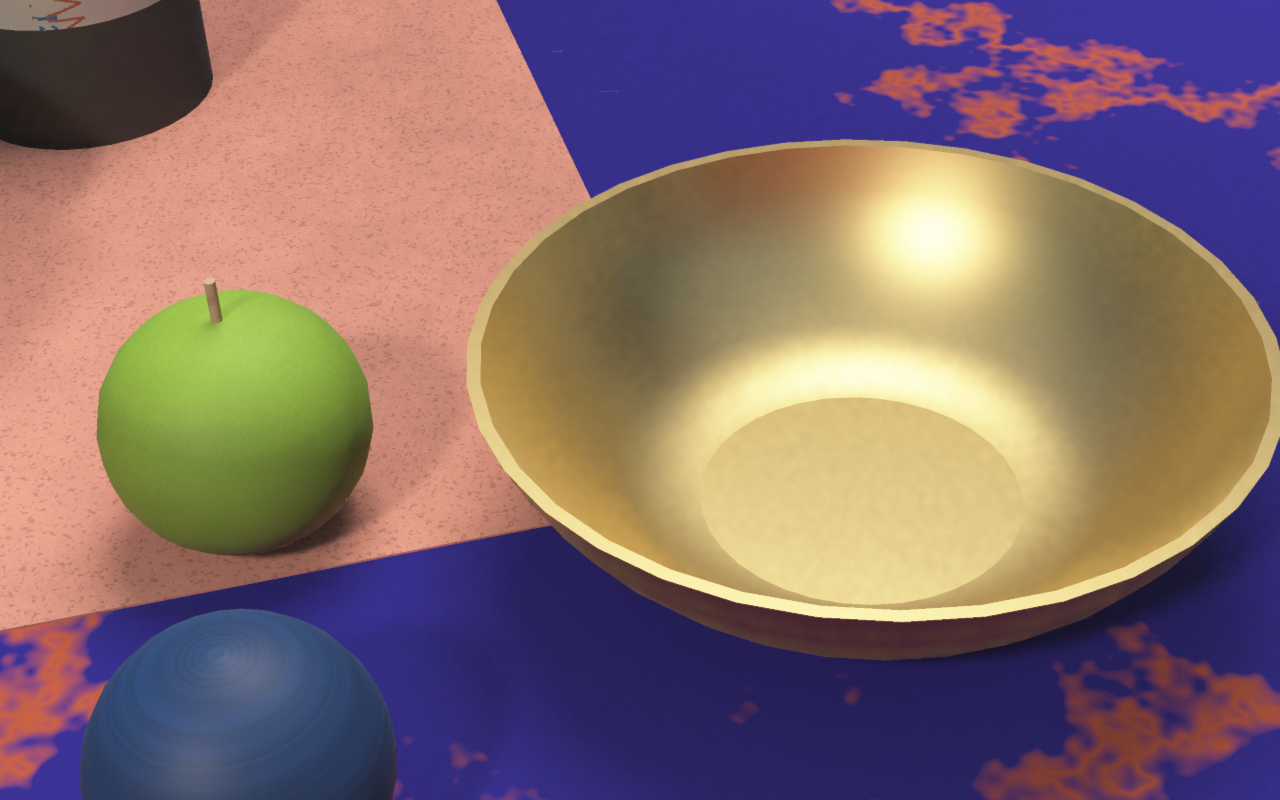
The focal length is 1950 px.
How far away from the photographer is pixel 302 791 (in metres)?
0.333

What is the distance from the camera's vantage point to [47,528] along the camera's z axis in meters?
0.454

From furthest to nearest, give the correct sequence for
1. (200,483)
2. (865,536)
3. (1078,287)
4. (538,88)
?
(538,88)
(1078,287)
(865,536)
(200,483)

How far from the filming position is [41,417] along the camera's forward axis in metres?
0.488

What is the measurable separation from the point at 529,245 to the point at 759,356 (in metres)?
0.067

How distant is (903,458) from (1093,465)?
44 mm

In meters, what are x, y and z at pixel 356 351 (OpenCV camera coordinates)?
(-0.074, -0.013, 0.507)

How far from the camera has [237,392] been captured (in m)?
0.410

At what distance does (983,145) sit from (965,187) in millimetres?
102

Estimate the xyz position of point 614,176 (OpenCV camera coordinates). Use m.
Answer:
(-0.008, -0.066, 0.575)

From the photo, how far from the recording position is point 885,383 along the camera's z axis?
482 mm

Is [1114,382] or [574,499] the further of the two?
[1114,382]

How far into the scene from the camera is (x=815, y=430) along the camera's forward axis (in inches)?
18.48

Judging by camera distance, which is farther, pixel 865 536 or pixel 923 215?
pixel 923 215

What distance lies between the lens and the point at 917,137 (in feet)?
1.931

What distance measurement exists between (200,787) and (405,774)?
0.069 metres

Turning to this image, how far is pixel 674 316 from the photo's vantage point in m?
0.482

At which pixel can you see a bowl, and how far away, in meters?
[875,393], 0.480 meters
